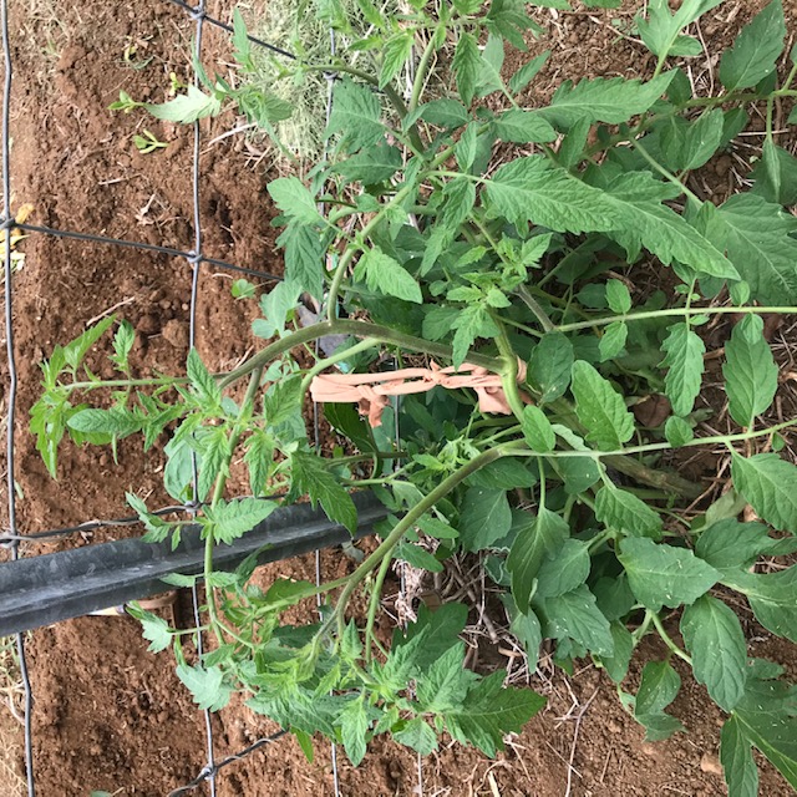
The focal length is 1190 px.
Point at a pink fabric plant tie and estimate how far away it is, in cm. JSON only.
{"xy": [412, 384], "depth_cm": 99.2}
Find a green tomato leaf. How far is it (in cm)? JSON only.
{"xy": [547, 198], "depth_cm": 85.6}
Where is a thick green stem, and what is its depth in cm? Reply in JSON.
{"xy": [356, 331], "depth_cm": 91.2}
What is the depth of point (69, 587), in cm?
87.7
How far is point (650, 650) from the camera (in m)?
1.180
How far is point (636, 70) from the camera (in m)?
1.162
